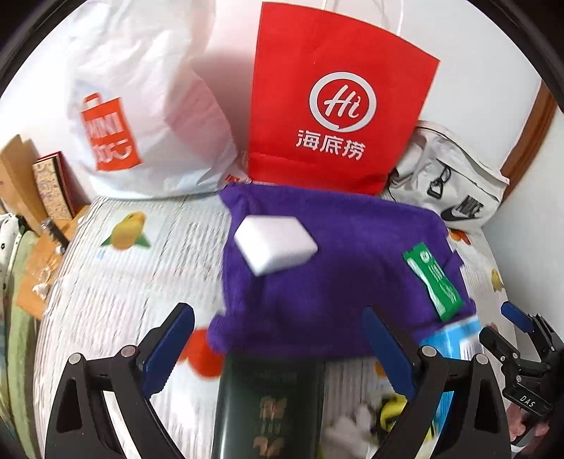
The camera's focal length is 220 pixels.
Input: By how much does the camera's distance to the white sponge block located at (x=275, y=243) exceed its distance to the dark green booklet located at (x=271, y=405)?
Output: 3.3 inches
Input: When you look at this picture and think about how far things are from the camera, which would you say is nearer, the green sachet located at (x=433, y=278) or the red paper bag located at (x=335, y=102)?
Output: the red paper bag
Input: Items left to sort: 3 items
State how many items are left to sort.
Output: There are 3 items left to sort.
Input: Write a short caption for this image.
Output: Gripper above a purple cloth and shopping bags
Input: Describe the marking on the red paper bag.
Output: It has a white circle with "Hi" written inside it and white Chinese characters below.
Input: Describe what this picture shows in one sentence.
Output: A gripper's dark fingers reach over a table with a patterned cloth, where a white block and a green packet lie on a purple cloth in front of a red paper bag, a white plastic bag and a white pouch.
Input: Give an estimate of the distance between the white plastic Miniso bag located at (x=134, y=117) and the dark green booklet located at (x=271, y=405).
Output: 10.8 inches
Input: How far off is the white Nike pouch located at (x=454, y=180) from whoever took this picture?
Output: 10.9 inches
